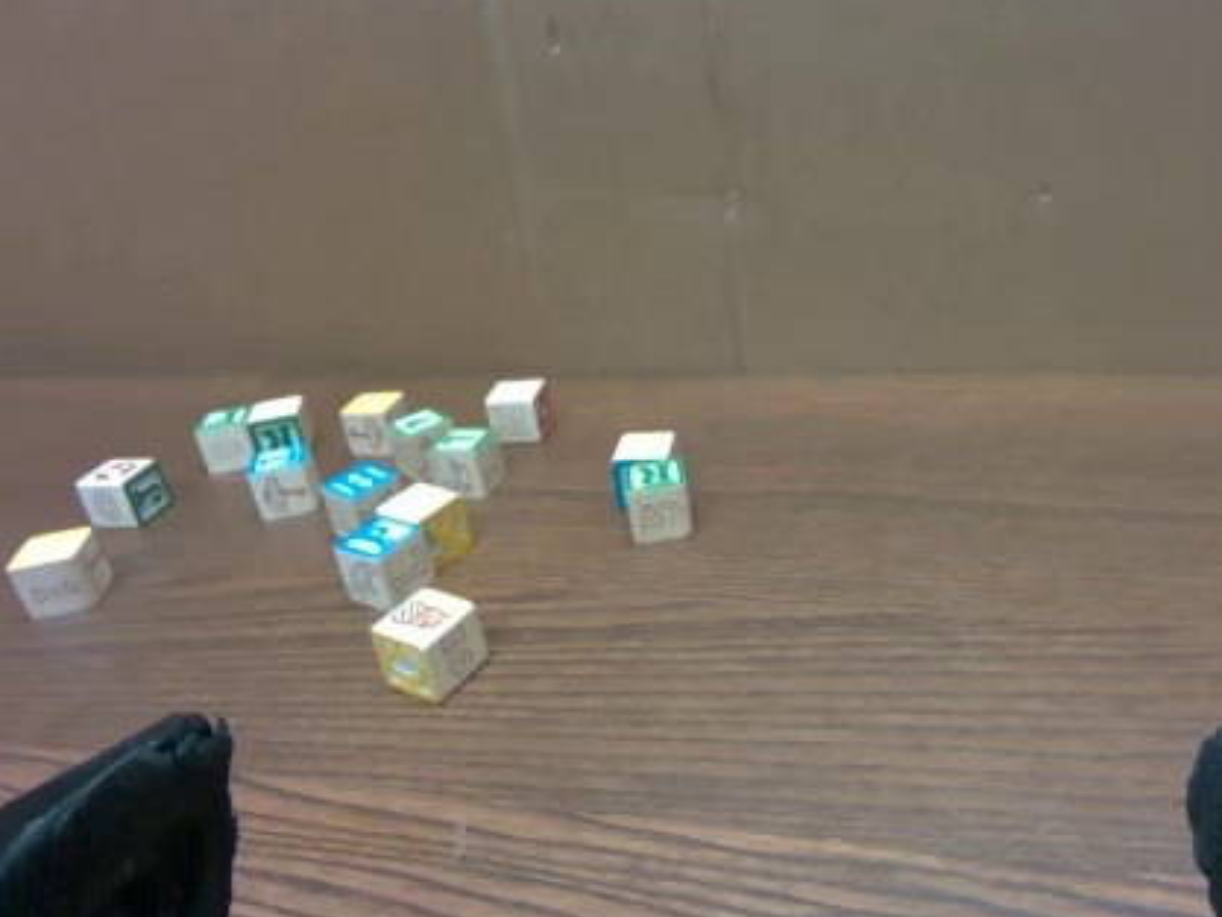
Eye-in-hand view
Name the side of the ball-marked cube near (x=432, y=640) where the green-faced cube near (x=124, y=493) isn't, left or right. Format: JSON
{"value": "right"}
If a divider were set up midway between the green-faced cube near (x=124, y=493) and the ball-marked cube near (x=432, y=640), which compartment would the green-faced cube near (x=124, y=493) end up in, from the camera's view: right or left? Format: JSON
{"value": "left"}
